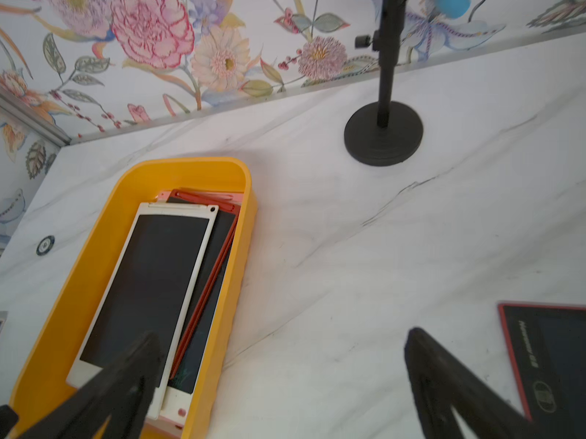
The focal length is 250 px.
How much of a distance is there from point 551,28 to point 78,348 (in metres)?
0.855

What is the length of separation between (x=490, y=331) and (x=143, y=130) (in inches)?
27.54

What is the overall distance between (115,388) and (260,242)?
0.293 meters

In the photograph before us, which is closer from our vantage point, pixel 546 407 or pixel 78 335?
pixel 546 407

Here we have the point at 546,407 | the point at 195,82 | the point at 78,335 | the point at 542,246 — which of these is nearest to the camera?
the point at 546,407

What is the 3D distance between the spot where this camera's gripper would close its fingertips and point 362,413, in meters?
0.225

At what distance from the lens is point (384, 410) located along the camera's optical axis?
0.258 metres

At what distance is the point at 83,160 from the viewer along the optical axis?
22.44 inches

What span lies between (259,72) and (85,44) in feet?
1.099

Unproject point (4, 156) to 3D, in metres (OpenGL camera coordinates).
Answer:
(-0.692, 0.141, -0.543)

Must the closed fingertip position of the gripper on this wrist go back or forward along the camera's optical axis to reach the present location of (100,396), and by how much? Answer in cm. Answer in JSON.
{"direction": "back", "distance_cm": 3.2}

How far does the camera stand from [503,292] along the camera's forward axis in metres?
0.279

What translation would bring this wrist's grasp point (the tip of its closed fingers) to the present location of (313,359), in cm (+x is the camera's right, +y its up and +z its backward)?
(2.7, -10.1, -19.1)

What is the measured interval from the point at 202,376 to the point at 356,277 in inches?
7.81

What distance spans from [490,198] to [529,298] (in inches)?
4.41

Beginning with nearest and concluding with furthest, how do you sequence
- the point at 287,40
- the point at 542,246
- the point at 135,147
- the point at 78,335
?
the point at 542,246 < the point at 78,335 < the point at 287,40 < the point at 135,147

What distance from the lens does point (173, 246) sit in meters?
0.366

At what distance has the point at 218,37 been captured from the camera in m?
0.423

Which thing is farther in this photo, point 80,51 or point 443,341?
point 80,51

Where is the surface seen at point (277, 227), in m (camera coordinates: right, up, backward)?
(-0.024, -0.010, -0.367)

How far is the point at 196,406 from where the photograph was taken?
230 millimetres

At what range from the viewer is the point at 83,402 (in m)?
0.063

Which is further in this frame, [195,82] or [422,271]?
[195,82]

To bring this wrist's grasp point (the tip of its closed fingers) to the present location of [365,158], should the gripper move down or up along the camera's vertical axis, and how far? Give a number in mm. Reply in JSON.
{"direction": "up", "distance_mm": 133}

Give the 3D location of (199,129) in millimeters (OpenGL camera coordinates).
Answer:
(-204, 182, -513)

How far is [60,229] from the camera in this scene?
48.1 cm

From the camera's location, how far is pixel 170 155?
19.65 inches
